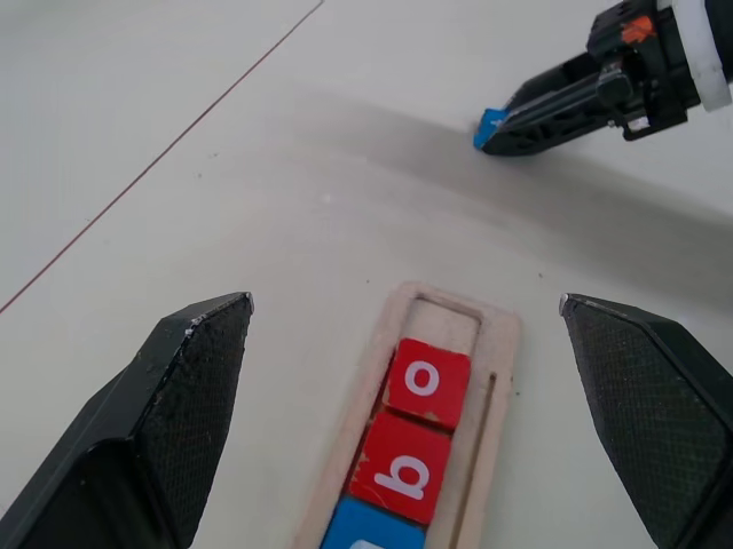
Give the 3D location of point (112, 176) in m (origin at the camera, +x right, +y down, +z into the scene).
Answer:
(-0.128, -0.051, 0.227)

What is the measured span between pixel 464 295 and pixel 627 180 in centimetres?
13.9

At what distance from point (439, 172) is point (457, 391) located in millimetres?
130

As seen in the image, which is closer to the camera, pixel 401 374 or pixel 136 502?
pixel 136 502

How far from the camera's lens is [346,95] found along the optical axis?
11.02 inches

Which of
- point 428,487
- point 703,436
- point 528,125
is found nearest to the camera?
point 703,436

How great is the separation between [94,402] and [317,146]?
213mm

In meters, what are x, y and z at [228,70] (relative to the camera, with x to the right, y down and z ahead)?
(-0.085, -0.129, 0.281)

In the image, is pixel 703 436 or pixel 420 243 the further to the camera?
pixel 420 243

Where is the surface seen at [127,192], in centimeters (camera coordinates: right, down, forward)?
(-11.9, -4.2, 22.4)

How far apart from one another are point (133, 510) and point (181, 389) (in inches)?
0.67

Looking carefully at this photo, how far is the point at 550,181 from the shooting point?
260 mm

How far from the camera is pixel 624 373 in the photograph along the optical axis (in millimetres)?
78

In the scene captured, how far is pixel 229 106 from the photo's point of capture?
0.864 feet

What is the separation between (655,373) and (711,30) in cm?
17.7

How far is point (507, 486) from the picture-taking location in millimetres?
169

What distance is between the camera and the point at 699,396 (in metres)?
0.061

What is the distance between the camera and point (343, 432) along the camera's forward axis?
17.3 cm

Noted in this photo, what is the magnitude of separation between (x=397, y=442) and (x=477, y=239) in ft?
0.369

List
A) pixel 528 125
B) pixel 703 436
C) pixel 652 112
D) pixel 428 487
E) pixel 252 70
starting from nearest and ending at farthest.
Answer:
pixel 703 436 < pixel 428 487 < pixel 652 112 < pixel 528 125 < pixel 252 70

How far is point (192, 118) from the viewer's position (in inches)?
10.06

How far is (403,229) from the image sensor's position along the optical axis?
231 millimetres

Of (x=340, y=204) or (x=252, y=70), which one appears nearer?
(x=340, y=204)
